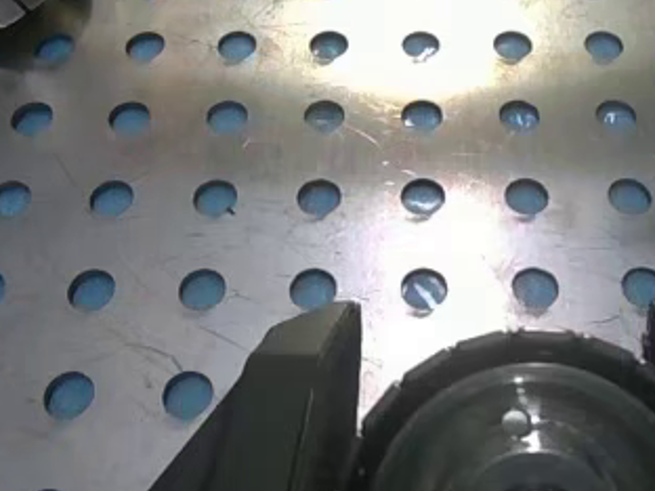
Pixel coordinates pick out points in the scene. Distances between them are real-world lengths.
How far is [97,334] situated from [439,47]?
0.228 ft

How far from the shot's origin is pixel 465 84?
0.426 feet

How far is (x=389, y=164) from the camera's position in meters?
0.12

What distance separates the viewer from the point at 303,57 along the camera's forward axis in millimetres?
136

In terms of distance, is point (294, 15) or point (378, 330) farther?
point (294, 15)

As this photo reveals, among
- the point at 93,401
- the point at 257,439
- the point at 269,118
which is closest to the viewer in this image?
the point at 257,439

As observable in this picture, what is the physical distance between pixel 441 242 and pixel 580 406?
4.2 cm

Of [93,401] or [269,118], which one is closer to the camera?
[93,401]

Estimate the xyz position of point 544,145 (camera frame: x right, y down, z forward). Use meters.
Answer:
(0.033, -0.015, 0.122)

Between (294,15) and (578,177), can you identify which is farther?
(294,15)

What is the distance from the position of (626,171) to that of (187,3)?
3.12 inches

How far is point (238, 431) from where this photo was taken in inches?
3.05

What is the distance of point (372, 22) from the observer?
0.14 metres

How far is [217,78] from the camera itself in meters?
0.14

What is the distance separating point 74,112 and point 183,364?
4.9cm

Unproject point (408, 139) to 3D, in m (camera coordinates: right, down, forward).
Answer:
(0.013, -0.016, 0.125)

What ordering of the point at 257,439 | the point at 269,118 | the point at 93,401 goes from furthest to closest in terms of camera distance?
the point at 269,118
the point at 93,401
the point at 257,439

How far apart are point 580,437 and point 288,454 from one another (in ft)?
0.09

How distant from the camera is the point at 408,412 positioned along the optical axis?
79 mm

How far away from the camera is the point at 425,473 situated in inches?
3.01

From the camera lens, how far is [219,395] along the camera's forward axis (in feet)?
0.35

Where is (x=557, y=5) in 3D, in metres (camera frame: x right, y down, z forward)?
(0.039, -0.041, 0.137)
